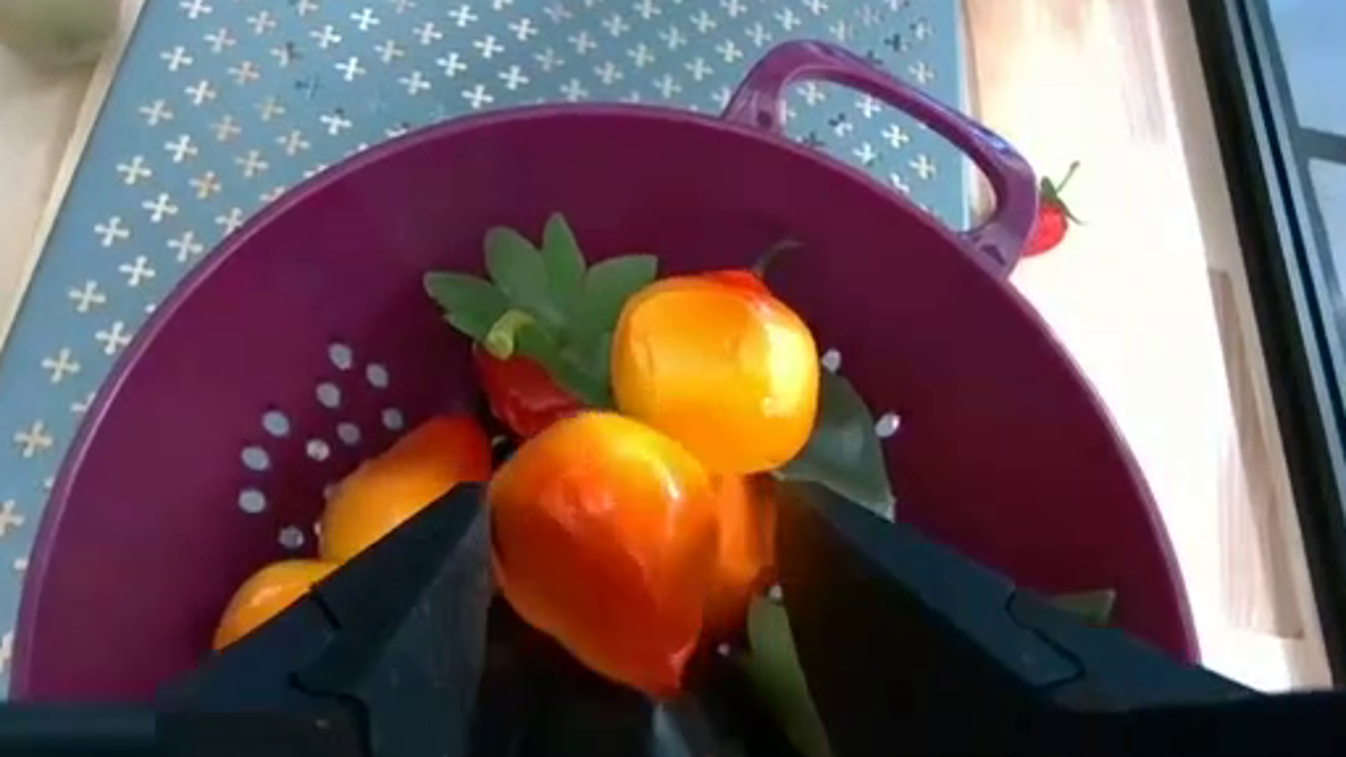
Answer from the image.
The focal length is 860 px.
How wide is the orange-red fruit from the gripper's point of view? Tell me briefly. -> Close to 0.030 metres.
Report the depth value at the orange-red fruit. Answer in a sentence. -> I'd estimate 0.102 metres.
